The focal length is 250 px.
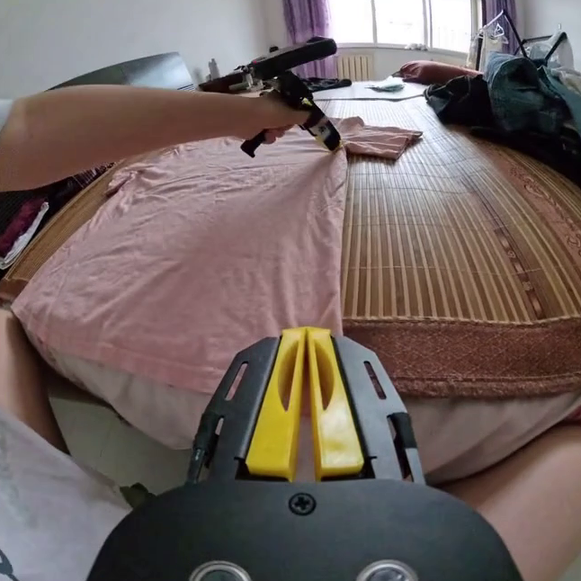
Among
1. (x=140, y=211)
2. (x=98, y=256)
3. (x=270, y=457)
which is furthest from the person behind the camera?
(x=140, y=211)

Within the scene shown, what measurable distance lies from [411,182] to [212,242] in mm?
357

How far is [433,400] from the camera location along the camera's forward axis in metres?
0.18

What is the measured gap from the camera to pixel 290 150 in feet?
1.92

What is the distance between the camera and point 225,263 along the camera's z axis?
33.9cm

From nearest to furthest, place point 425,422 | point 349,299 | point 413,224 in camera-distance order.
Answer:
point 425,422
point 349,299
point 413,224

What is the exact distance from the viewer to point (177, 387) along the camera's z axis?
0.842ft

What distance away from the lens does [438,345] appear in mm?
203

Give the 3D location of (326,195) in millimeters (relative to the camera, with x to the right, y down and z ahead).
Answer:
(60, -160, 408)

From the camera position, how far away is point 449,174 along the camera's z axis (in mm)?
400

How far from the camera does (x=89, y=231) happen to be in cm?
53.3

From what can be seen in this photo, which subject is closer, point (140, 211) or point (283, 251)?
point (283, 251)

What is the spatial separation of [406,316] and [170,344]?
0.26 m

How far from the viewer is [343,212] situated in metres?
0.37

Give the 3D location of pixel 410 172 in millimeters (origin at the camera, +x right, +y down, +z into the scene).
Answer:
(228, -230, 425)

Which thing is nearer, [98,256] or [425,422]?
[425,422]

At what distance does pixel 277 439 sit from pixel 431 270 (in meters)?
0.27

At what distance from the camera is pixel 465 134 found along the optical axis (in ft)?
1.68

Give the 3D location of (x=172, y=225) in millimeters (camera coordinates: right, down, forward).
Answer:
(-225, -125, 447)

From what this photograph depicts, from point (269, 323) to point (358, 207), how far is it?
234mm

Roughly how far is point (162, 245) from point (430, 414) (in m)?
0.45

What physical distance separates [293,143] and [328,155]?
0.15 metres

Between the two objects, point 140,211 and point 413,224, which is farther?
point 140,211
